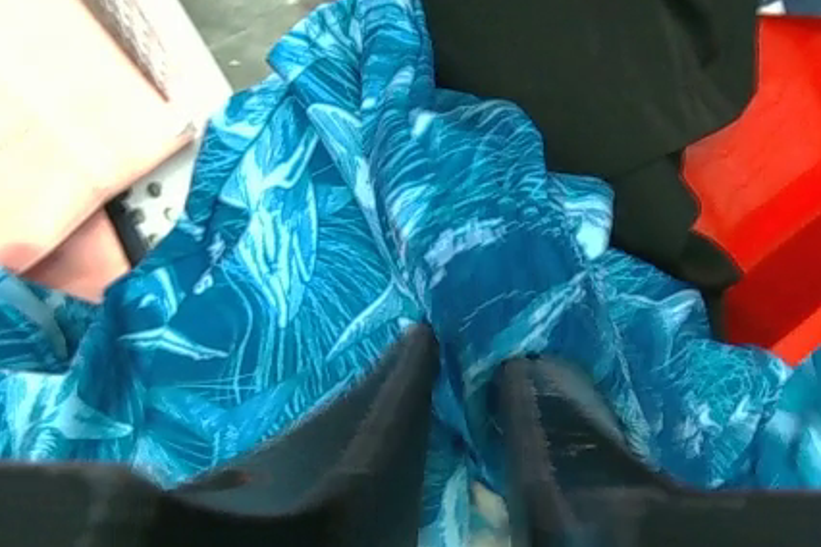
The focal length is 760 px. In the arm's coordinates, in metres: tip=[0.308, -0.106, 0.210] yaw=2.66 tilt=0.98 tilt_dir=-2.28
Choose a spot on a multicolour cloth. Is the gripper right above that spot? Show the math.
Multicolour cloth: at (430, 226)
Going straight down, the gripper lands at: (344, 320)
Offset right in the image ≈ -0.005 m, ignoring height (the point only appears right of the landing spot because of the viewpoint)
Offset up in the image ≈ 0.025 m
Image right, in the arm's axes = (cos(yaw), sin(yaw)) = (cos(2.66), sin(2.66)) = (-0.886, 0.463)
Image up, in the arm's axes = (-sin(yaw), cos(yaw)) = (-0.463, -0.886)
Move = offset right × image right + offset up × image up = -0.005 × (-0.886, 0.463) + 0.025 × (-0.463, -0.886) = (-0.007, -0.024) m
New position = tip + move = (0.308, -0.106) + (-0.007, -0.024) = (0.301, -0.130) m
Length of the move = √((-0.007)² + (-0.024)²) = 0.025 m
Lined up (within 0.02 m)? 0.025 ≥ 0.02, so no
